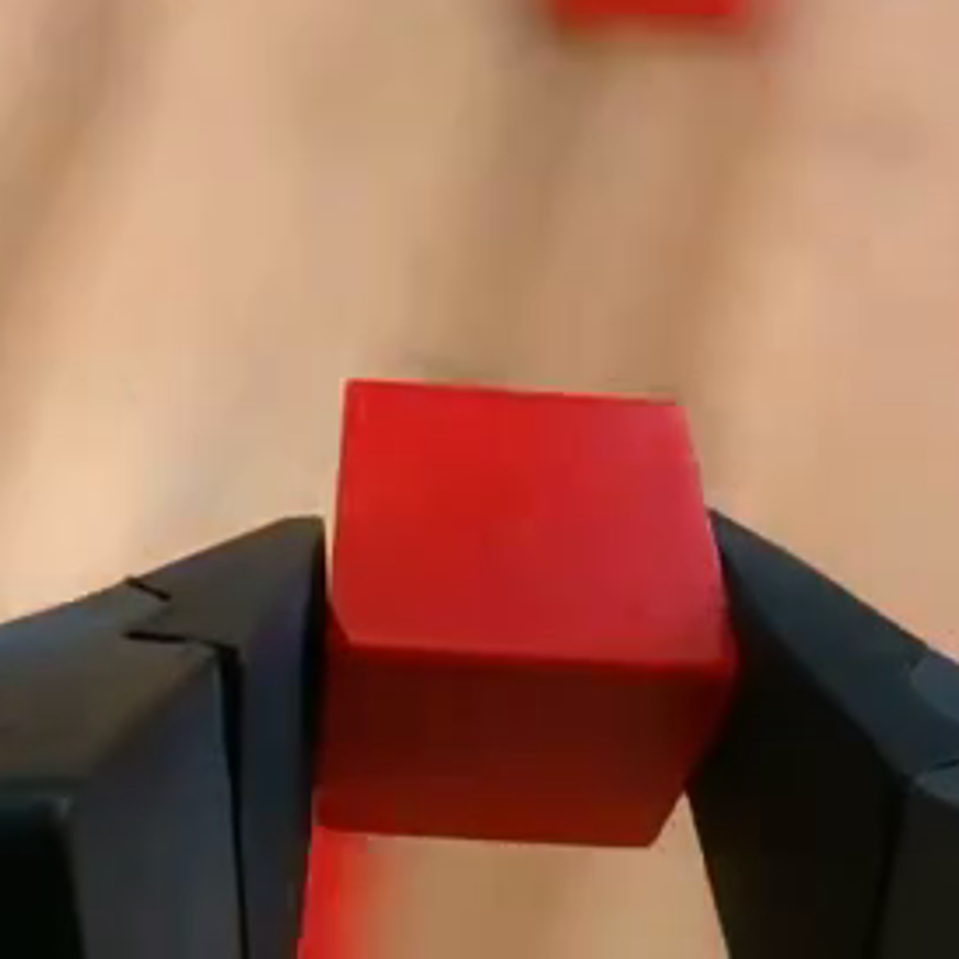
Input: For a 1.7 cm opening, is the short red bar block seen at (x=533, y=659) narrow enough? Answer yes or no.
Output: No.
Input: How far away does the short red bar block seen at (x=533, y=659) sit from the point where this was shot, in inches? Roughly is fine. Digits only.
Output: 3
